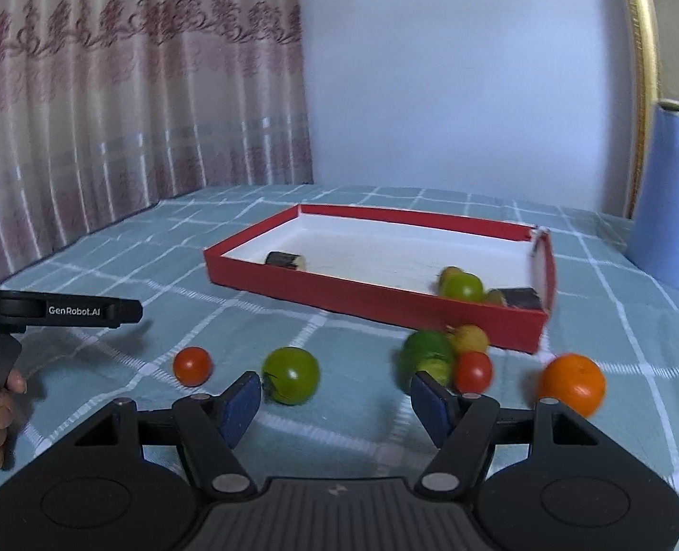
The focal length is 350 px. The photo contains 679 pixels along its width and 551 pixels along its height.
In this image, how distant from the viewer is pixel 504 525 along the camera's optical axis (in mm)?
41

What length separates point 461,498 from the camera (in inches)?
2.02

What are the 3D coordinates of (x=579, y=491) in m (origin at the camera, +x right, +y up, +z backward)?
(0.043, -0.038, -0.044)

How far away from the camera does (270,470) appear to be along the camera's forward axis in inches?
6.06

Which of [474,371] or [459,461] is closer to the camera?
[459,461]

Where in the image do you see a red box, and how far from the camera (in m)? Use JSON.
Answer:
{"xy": [374, 290], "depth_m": 0.255}

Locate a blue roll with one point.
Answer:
(676, 195)

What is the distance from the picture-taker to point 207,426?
0.073m

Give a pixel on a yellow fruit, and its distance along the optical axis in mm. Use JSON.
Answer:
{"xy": [470, 338], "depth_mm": 208}

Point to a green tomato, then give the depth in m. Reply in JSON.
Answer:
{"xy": [291, 375], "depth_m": 0.187}

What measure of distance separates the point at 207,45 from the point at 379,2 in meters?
0.606

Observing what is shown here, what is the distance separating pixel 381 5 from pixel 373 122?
0.454 metres

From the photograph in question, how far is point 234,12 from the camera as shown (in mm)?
1038

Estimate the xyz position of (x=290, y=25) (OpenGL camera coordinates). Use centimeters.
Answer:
(-19.6, 103.7, -120.0)

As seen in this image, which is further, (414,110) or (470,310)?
(414,110)

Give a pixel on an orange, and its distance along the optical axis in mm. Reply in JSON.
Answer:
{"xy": [572, 383], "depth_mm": 156}

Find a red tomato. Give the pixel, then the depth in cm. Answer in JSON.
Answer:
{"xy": [193, 366], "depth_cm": 20.6}

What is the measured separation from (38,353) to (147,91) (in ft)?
3.185

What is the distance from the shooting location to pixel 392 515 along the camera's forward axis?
0.047 metres

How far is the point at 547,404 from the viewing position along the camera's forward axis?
78mm

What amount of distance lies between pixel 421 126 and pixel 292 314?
1.021 metres

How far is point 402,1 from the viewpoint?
0.939 m

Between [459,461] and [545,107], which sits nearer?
[459,461]
